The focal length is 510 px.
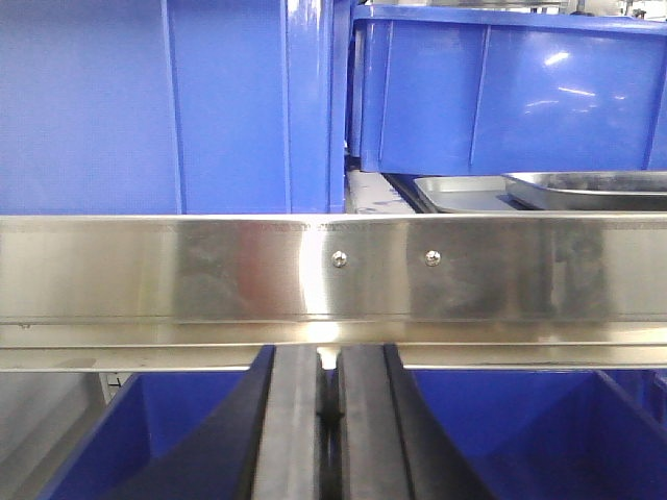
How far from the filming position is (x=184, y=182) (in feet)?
1.08

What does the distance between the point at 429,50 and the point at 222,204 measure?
0.31 metres

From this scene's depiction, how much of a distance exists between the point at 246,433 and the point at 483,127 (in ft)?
1.73

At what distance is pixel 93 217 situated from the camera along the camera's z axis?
0.979 ft

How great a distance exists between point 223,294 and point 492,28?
39.0 cm

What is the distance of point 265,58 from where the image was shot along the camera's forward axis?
30.7 cm

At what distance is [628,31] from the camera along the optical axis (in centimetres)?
53.2

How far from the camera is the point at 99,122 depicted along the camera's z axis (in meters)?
0.32

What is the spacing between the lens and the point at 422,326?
1.030 ft

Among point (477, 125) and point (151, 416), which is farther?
point (151, 416)

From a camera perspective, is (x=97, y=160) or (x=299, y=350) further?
(x=97, y=160)

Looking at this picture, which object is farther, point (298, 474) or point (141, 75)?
point (141, 75)

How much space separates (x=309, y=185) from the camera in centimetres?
33.6

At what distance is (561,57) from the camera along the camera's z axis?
541 mm

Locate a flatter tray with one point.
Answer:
(459, 193)

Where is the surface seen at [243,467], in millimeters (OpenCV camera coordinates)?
(-11, 33, 71)

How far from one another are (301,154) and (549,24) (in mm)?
349

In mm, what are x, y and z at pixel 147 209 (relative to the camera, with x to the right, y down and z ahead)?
(-111, -11, 334)
